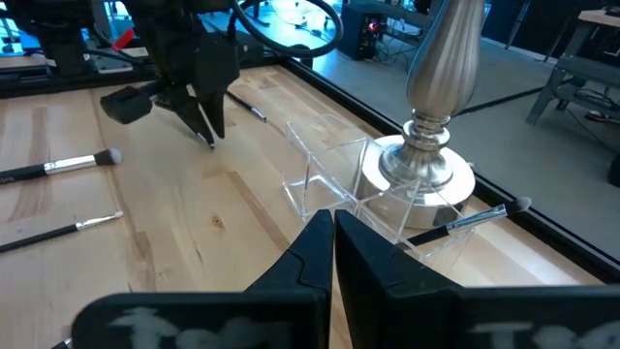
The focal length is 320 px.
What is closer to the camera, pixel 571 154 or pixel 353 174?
pixel 353 174

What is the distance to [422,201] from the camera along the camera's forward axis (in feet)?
1.013

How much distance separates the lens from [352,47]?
3.302 m

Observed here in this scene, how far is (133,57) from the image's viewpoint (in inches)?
21.69

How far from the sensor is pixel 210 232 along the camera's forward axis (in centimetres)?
29.5

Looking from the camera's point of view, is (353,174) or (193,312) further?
(353,174)

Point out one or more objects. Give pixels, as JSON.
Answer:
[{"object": "clear box", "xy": [341, 179]}]

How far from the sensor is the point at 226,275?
261mm

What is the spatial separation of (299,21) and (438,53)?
13.723 ft

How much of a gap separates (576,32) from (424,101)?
271.4 cm

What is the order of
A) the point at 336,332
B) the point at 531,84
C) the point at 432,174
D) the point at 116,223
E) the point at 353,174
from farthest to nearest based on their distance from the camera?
the point at 531,84
the point at 353,174
the point at 432,174
the point at 116,223
the point at 336,332

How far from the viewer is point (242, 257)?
0.278 m

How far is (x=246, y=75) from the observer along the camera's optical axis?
60.7 centimetres

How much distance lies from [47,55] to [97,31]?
8.6cm

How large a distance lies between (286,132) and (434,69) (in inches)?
9.14

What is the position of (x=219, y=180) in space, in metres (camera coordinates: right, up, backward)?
(-0.100, -0.010, -0.354)

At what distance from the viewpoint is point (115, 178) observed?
0.339m

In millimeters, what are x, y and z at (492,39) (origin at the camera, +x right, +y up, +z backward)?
(2512, 1797, -4235)
